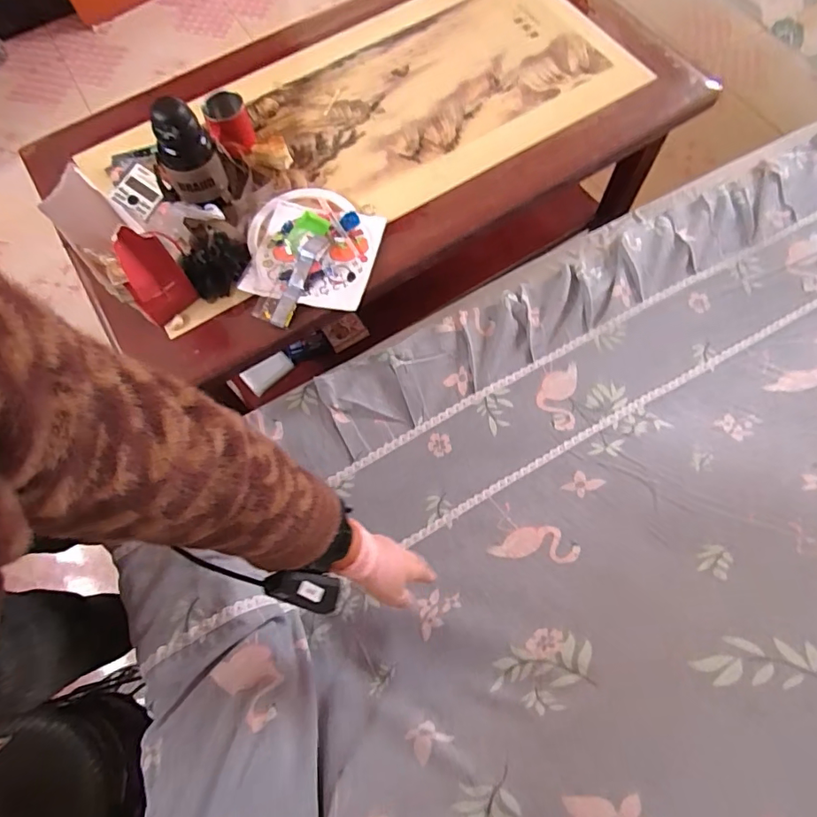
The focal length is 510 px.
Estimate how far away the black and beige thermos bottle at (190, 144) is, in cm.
81.0
